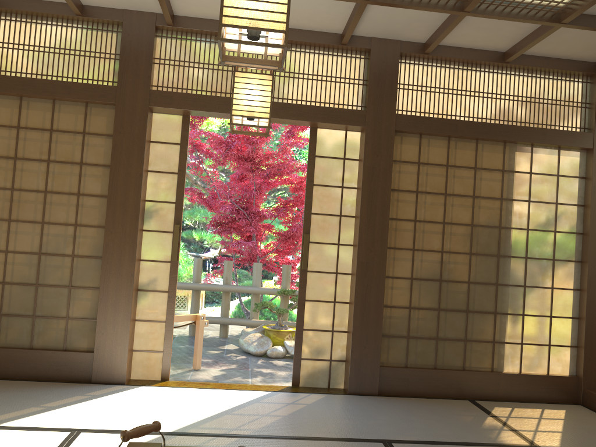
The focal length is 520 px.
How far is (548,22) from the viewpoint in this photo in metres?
3.68

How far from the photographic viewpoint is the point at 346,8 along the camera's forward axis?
3.88 m

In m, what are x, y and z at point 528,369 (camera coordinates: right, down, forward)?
(2.01, 1.27, 4.50)

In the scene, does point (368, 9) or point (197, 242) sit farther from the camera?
point (197, 242)

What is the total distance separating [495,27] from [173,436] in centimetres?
373

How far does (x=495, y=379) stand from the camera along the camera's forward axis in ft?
14.5

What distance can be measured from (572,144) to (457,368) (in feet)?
7.20

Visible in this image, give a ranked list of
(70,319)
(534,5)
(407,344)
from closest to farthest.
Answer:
(534,5) < (70,319) < (407,344)

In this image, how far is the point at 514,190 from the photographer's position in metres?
4.55

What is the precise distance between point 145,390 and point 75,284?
1.02 meters

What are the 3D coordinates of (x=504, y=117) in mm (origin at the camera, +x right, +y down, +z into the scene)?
(1822, -933, 4558)

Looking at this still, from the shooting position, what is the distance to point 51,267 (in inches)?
163

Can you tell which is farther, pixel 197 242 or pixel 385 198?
pixel 197 242

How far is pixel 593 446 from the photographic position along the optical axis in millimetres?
3412

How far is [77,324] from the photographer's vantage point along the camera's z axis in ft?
13.6

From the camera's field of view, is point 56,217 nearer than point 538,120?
Yes

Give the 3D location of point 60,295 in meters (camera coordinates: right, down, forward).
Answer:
(-1.90, 0.58, 4.13)

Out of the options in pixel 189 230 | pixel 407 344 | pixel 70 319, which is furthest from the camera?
pixel 189 230

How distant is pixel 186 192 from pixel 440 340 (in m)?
4.95

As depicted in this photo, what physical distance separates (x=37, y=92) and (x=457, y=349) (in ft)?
13.3

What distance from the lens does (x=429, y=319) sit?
14.5 feet

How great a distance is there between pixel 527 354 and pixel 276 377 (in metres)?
2.30

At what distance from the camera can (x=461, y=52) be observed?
4449 millimetres
